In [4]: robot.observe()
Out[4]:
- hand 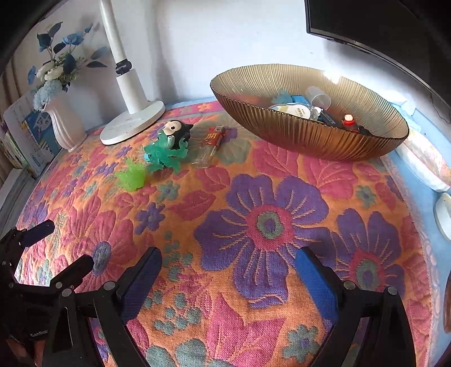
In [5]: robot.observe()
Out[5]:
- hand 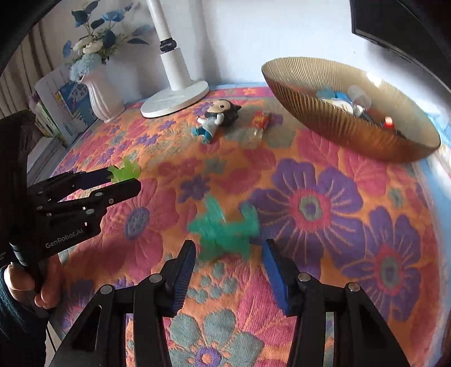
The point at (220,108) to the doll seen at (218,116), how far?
Around 1.8 cm.
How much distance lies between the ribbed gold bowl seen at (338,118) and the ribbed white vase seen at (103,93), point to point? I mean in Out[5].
My estimate is 50.0 cm.
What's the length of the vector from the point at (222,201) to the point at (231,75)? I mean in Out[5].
Approximately 36.3 cm.
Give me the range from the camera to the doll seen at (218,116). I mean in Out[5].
It's roughly 19.0 cm from the lens.
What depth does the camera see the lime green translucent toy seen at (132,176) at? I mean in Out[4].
Somewhere near 17.5 cm.
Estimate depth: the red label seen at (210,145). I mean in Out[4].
19.6 cm, roughly.
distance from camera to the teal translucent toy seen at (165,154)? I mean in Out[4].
Close to 17.7 cm.
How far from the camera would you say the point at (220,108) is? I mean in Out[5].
Depth: 19.7 cm.
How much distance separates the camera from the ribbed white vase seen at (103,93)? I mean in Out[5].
Looks like 29.8 cm.
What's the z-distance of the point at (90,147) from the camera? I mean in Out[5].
Somewhere near 29.1 cm.
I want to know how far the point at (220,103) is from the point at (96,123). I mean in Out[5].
Estimated: 44.8 cm.
